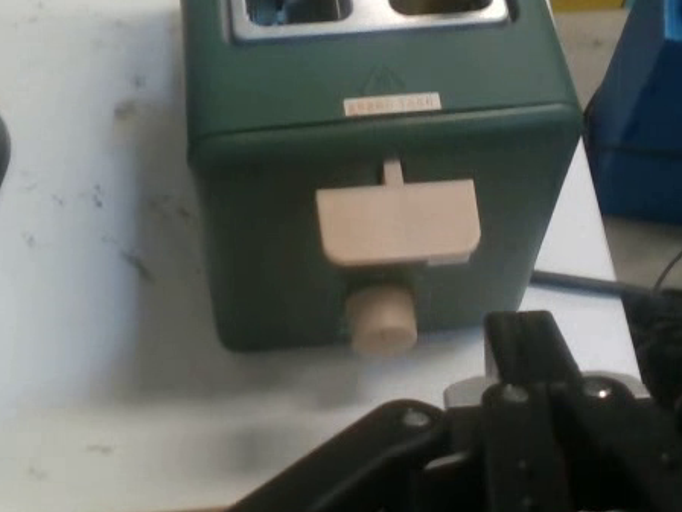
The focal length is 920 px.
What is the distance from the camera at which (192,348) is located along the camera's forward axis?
410 mm

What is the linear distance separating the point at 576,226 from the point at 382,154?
19.3 centimetres

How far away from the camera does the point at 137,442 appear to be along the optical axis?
389mm

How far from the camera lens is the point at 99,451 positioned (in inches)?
15.21

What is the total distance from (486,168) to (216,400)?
166 millimetres

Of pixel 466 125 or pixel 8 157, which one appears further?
pixel 8 157

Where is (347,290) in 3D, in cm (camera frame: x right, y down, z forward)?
(0.3, 1.3, 36.2)

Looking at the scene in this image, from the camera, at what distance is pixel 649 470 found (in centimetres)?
11.4

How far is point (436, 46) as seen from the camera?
297mm

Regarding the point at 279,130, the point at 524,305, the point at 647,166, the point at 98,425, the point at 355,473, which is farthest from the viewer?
the point at 647,166

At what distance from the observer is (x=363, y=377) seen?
406 mm

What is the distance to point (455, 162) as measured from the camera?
0.973 ft

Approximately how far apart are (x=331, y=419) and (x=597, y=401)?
0.268 m

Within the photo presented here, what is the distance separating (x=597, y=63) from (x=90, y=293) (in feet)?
3.085

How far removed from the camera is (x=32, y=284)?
423mm

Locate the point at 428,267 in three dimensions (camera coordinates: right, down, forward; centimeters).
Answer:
(3.4, 0.4, 35.9)

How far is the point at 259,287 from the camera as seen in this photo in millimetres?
353

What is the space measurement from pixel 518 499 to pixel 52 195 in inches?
14.82

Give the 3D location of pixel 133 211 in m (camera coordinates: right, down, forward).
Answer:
(-0.099, -0.022, 0.443)

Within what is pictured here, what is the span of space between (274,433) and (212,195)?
135mm

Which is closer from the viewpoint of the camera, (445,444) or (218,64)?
(445,444)

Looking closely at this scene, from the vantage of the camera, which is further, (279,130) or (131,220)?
(131,220)

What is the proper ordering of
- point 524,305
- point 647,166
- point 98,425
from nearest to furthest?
point 98,425, point 524,305, point 647,166
